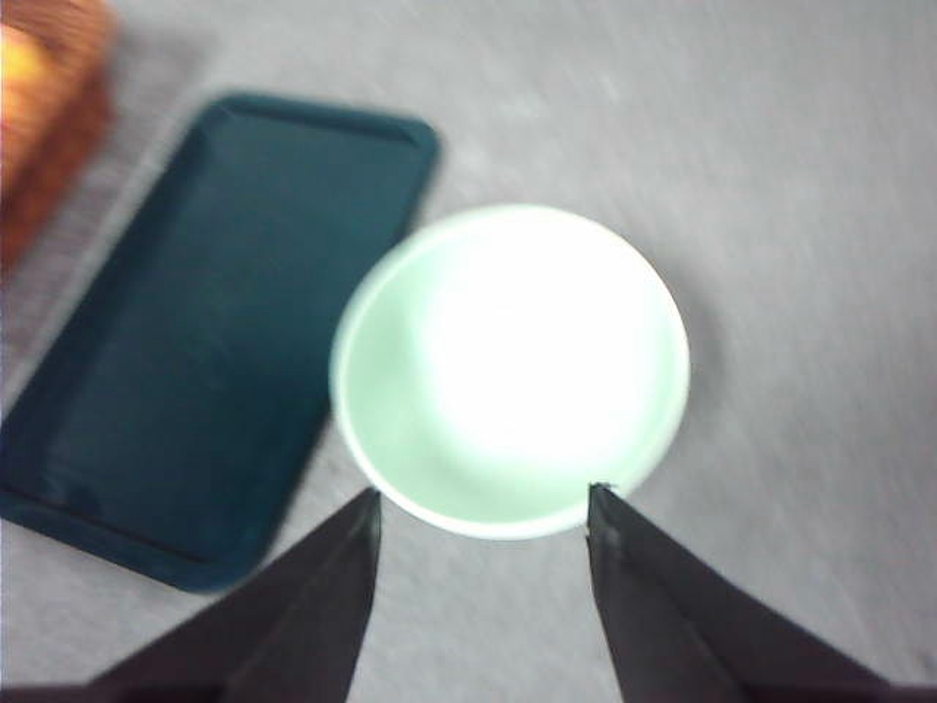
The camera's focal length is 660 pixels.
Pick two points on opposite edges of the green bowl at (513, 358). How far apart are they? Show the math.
Actual span: about 14.0 cm
Opposite edges: (363, 468), (655, 274)
Span in pixels = sqrt((655 - 363)^2 + (468 - 274)^2) = 351 px
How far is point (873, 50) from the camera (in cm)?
35.4
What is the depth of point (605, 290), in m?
0.299
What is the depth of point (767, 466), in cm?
27.7
